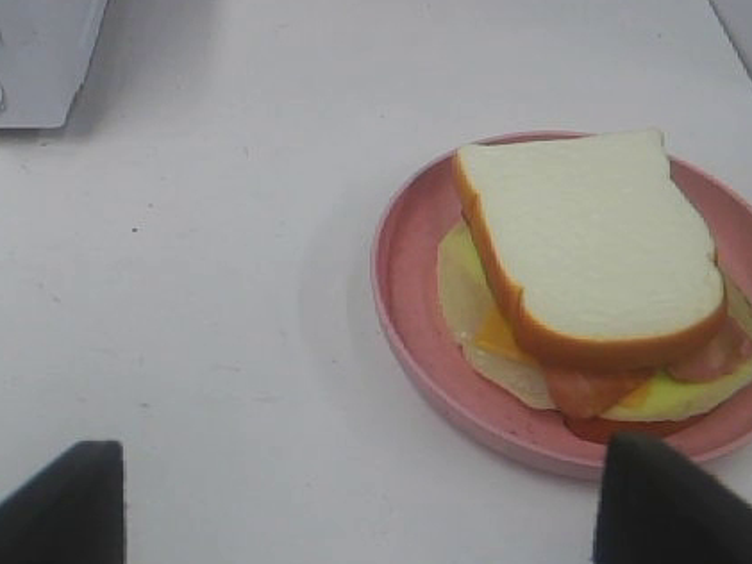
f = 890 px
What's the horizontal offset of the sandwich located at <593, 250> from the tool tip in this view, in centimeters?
Right: 11.2 centimeters
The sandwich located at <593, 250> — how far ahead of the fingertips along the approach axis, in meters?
~0.280 meters
